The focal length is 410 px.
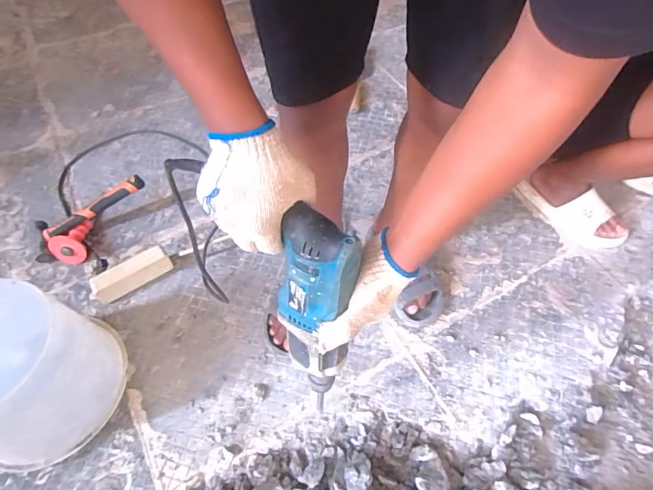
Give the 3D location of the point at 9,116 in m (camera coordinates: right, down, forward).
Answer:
(-0.965, -0.394, 1.261)

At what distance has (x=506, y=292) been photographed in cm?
91.8

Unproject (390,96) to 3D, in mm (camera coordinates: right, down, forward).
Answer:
(207, -477, 1292)

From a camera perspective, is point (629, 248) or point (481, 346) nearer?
point (481, 346)

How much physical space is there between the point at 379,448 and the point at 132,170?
923mm

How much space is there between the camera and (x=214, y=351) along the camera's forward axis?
857mm

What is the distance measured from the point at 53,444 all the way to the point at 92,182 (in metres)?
0.66

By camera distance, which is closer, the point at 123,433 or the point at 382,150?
the point at 123,433

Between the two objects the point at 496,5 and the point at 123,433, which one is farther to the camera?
the point at 123,433

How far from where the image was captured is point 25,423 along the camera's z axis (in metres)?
0.63

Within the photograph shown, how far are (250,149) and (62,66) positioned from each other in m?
1.44

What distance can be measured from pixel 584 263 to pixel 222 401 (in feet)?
2.79

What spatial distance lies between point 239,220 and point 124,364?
0.59 metres

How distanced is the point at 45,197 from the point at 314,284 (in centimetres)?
95.7

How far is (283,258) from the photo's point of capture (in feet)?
3.16

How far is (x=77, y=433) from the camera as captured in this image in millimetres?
725

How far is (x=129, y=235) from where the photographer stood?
1019 millimetres

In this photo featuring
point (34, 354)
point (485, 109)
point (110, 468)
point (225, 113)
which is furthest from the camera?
point (110, 468)

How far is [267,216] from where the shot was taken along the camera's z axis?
0.40 metres

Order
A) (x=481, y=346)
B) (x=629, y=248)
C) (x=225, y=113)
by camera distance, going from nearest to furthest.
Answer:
(x=225, y=113), (x=481, y=346), (x=629, y=248)

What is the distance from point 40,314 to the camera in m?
0.65

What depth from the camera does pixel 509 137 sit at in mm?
323

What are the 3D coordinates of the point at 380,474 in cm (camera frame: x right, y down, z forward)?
(9.5, 39.6, 74.5)
